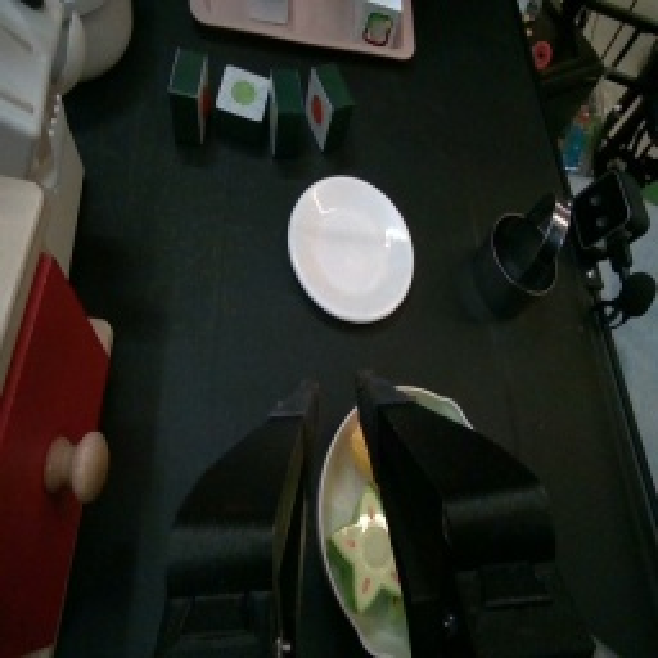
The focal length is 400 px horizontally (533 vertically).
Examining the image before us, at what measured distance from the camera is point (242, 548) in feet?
0.23

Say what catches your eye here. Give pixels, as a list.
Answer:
- black cup (533,250)
- white round disc (348,245)
- round steel pot (505,276)
- corn (361,451)

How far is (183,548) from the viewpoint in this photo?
2.75 inches

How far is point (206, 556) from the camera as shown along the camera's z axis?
6.9 cm
